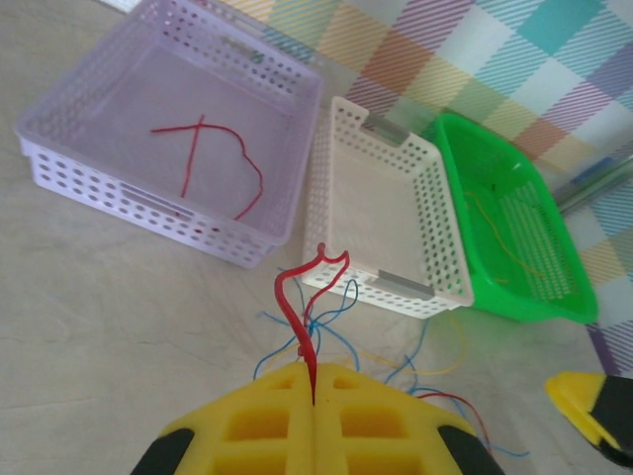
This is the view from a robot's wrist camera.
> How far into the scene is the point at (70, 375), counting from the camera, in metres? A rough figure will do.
0.31
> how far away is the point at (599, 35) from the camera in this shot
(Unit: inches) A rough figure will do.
24
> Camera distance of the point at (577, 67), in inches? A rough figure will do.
26
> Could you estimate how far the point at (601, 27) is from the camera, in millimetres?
597
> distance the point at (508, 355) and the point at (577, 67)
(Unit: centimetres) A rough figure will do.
50
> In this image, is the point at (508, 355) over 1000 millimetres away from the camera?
no
